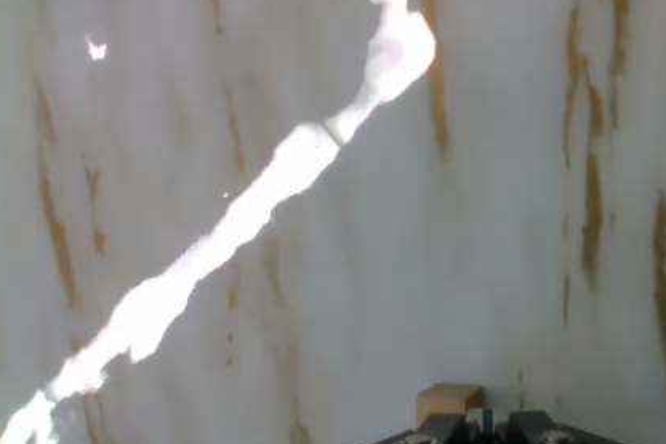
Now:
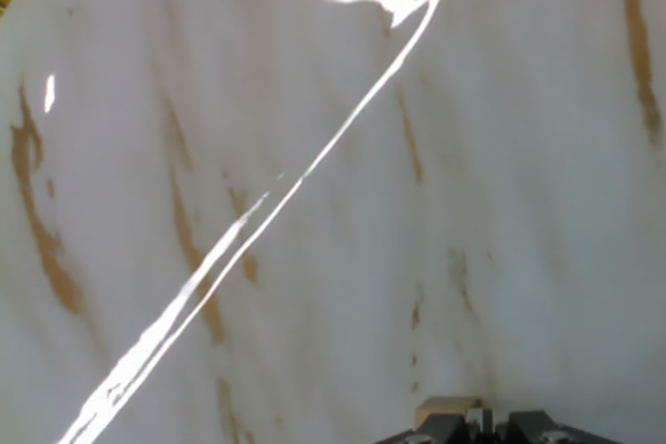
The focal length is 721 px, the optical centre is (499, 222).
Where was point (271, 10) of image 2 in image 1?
[125, 5]
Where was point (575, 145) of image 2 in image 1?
[374, 152]
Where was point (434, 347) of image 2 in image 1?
[247, 328]
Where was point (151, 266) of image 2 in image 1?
[22, 234]
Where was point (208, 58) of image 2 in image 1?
[73, 47]
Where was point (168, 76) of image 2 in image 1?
[40, 61]
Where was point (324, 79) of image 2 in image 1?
[166, 73]
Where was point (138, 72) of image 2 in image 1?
[16, 56]
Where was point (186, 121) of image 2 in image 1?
[53, 103]
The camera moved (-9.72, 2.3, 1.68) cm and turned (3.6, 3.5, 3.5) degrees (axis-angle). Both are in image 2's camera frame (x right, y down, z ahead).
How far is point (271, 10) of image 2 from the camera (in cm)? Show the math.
In image 1: (125, 5)
Lens distortion: small
Without the rotation = (125, 5) rotated by (-3.6, -3.5, -3.5) degrees = (62, 72)
Disparity in x = 62 - 271 = -209 px
Pixels from centre = 62 - 499 = -437 px
Depth = (focal length × move right - pixels from centre × move ahead) / disparity = (721 × (-9.72) - (-437) × 1.68) / (-209) = (-7008.12 - (-734.16)) / (-209) = -6273.96 / (-209) = 30.0 cm
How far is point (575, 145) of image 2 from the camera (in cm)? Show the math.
In image 1: (374, 152)
Lens distortion: small
Without the rotation = (374, 152) rotated by (-3.6, -3.5, -3.5) degrees = (326, 206)
Disparity in x = 326 - 575 = -249 px
Pixels from centre = 326 - 499 = -173 px
Depth = (focal length × move right - pixels from centre × move ahead) / disparity = (721 × (-9.72) - (-173) × 1.68) / (-249) = (-7008.12 - (-290.64)) / (-249) = -6717.48 / (-249) = 27.0 cm
